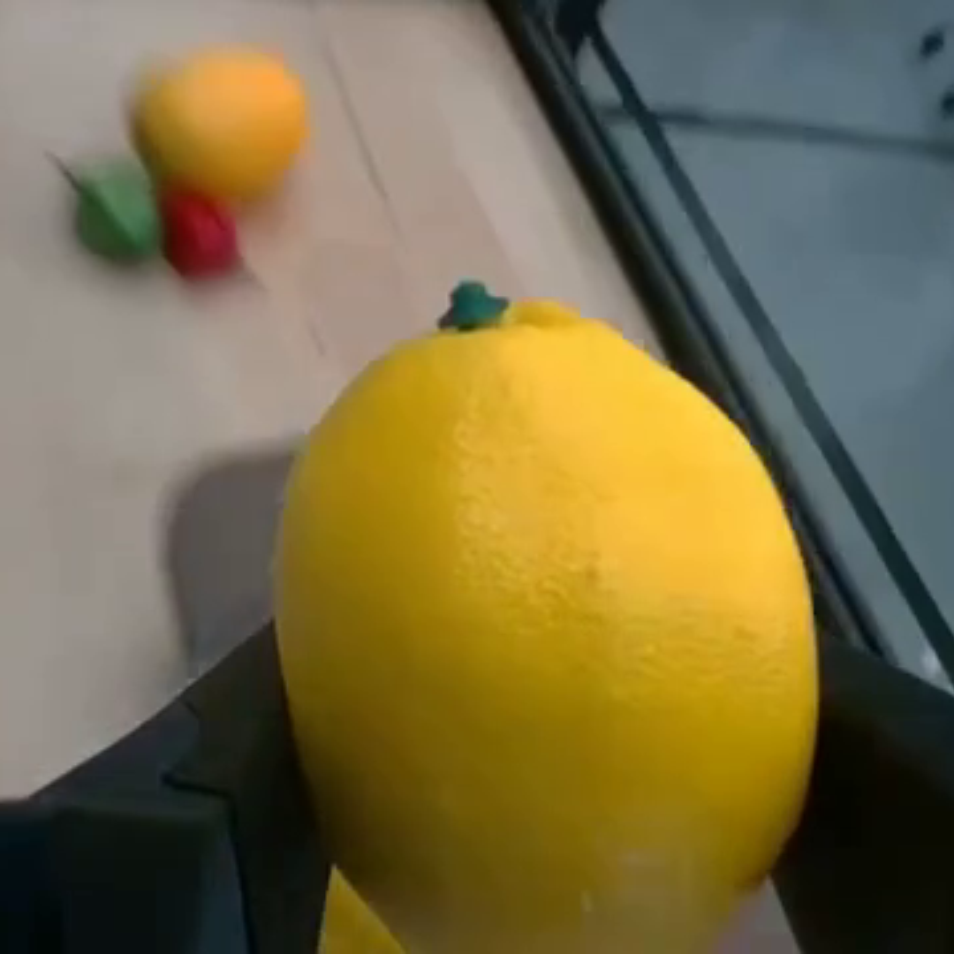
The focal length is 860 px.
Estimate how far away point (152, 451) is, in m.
0.286
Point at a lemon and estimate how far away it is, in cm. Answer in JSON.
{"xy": [547, 637], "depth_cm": 6.7}
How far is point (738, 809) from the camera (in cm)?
7.0
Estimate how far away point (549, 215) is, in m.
0.421
